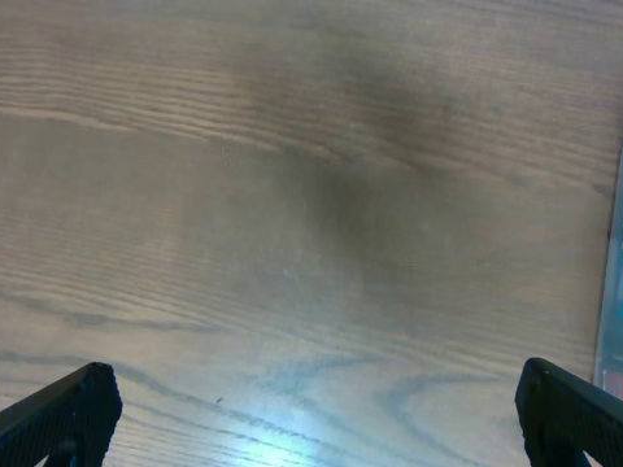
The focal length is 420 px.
Give the depth of pixel 539,419 relative to the camera. Report lengths in centimetres. Answer: Around 8.7 centimeters.
Give me the depth of pixel 73,97. Report lengths in centimetres. Answer: Around 45.1 centimeters.
How far would I have to move to get from pixel 569,75 to pixel 361,86 in a straight line, in centimetres? Answer: Around 21.2 centimeters.
How far does the camera sit from pixel 3,117, in centimetres? Answer: Around 45.0 centimeters.
